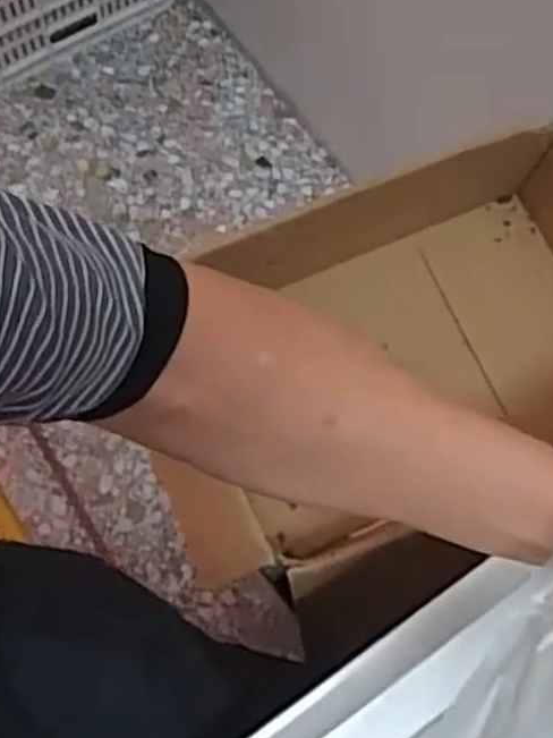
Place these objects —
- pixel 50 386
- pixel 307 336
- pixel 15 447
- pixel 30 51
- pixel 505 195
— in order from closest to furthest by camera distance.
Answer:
pixel 50 386 < pixel 307 336 < pixel 505 195 < pixel 15 447 < pixel 30 51

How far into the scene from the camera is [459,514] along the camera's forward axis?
0.412m

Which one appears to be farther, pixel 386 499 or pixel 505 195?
pixel 505 195

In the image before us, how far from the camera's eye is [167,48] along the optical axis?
56.60 inches

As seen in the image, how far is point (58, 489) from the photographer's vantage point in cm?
120.4

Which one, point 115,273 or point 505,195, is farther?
point 505,195

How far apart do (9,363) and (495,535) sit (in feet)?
0.734

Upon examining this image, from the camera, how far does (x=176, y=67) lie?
1432mm

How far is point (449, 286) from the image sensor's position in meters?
1.011

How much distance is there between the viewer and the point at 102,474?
120.8 cm

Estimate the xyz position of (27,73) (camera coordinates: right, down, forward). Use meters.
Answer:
(-0.406, -0.483, 1.406)

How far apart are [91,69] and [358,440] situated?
118.6cm

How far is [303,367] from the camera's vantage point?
0.383m

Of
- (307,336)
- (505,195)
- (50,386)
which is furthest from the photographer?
(505,195)

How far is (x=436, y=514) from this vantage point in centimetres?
41.5

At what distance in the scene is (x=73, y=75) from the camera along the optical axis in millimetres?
1415

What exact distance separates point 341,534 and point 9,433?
0.546 m

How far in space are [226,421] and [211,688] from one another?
246 millimetres

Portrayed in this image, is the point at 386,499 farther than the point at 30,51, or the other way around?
the point at 30,51

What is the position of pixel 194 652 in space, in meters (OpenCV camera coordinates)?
(-0.053, 0.175, 0.591)

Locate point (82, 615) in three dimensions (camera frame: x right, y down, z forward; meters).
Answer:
(-0.124, 0.154, 0.588)

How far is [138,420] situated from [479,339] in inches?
25.85

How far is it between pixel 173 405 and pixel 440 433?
0.116 meters
